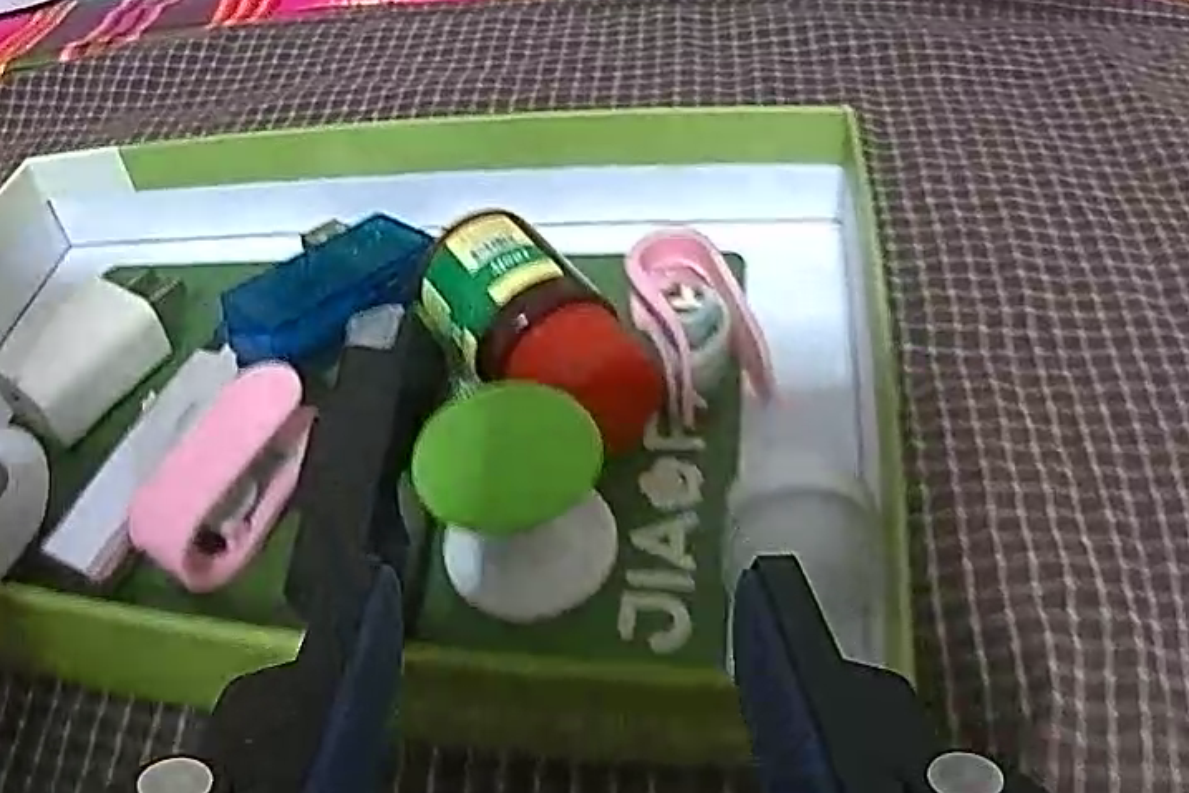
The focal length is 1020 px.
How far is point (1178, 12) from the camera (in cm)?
32.5
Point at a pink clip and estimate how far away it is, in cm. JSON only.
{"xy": [218, 491], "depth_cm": 18.9}
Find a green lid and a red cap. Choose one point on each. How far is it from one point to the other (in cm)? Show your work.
Green lid: at (513, 455), depth ≈ 17.6 cm
Red cap: at (577, 349), depth ≈ 19.4 cm
Difference in the image plane ≈ 2.1 cm
Depth difference = 19.4 - 17.6 = 1.8 cm
Distance = sqrt(difference in the image plane^2 + depth difference^2) = sqrt(2.1^2 + 1.8^2) = 2.8 cm
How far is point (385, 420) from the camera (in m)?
0.19
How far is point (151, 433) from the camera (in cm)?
21.9
